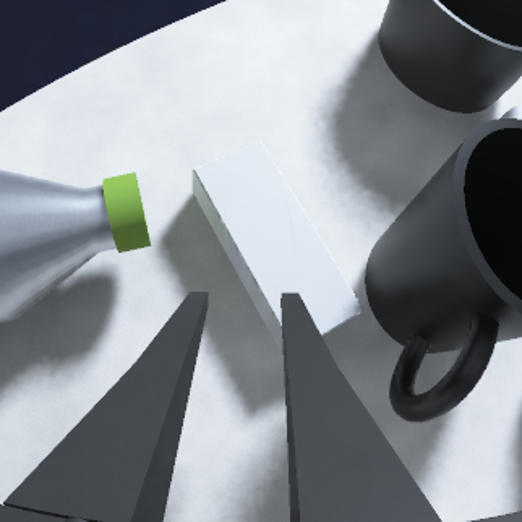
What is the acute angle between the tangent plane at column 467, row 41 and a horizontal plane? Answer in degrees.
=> 90 degrees
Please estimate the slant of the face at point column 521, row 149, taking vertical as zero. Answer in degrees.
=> 1 degree
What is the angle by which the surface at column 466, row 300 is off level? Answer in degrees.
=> 88 degrees
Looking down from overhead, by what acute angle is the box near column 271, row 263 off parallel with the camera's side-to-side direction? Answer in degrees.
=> 61 degrees
